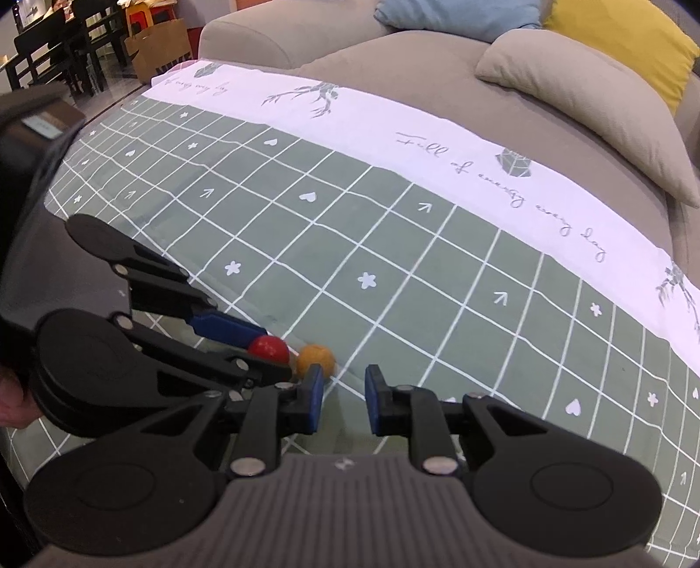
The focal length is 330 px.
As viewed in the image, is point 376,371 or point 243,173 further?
point 243,173

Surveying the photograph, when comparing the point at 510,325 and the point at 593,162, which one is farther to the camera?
the point at 593,162

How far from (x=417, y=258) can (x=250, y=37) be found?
0.599m

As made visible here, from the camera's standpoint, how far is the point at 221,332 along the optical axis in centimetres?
18.4

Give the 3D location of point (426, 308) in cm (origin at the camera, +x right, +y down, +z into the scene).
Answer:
(5.8, 1.0, 23.5)

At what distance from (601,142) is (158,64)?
194.9cm

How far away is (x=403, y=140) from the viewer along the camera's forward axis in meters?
0.343

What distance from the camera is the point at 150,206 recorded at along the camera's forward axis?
29.1cm

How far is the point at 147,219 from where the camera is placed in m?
0.281

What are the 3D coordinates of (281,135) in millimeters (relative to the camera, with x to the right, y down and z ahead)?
(-75, -186, 347)

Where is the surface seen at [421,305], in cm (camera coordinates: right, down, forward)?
(5.5, 0.8, 23.7)

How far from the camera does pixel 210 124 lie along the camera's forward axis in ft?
1.217

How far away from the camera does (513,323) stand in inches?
9.01

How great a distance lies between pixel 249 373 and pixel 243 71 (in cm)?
55.7

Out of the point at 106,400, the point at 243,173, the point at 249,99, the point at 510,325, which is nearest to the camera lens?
the point at 106,400

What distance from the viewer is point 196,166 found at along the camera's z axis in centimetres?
32.1

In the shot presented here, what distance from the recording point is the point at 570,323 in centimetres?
22.8

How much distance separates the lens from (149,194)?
301 millimetres

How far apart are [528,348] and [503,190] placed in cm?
17.6

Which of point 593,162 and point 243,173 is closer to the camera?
point 243,173

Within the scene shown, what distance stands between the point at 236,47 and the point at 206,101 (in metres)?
0.237

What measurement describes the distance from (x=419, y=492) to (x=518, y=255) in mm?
265

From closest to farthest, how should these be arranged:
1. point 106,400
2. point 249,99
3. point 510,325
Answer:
1. point 106,400
2. point 510,325
3. point 249,99
